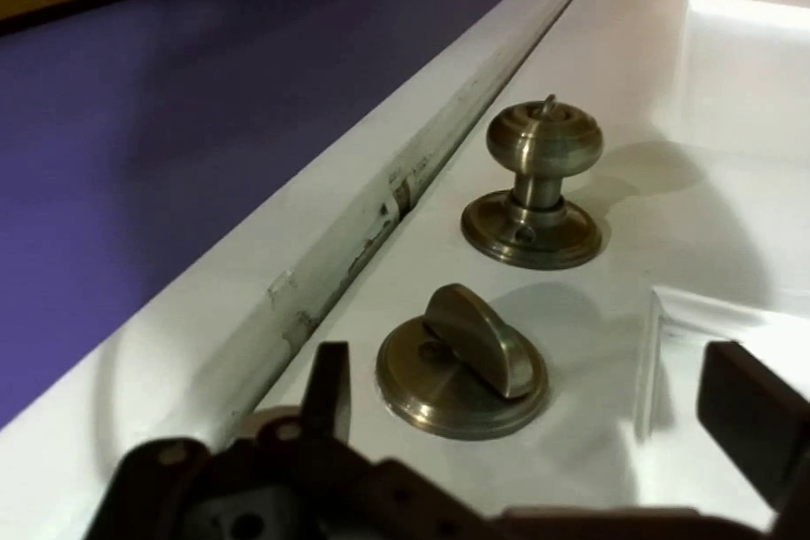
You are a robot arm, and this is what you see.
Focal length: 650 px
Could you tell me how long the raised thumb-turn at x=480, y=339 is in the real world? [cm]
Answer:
Maybe 4.9 centimeters.
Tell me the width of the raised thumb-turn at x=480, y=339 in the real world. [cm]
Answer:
Something like 2.0 centimeters.
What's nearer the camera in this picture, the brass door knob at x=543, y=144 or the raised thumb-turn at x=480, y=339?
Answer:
That would be the raised thumb-turn.
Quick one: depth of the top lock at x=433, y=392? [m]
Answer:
Looks like 0.220 meters.
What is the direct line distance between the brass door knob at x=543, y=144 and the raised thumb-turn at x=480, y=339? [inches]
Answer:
That's roughly 4.2 inches.
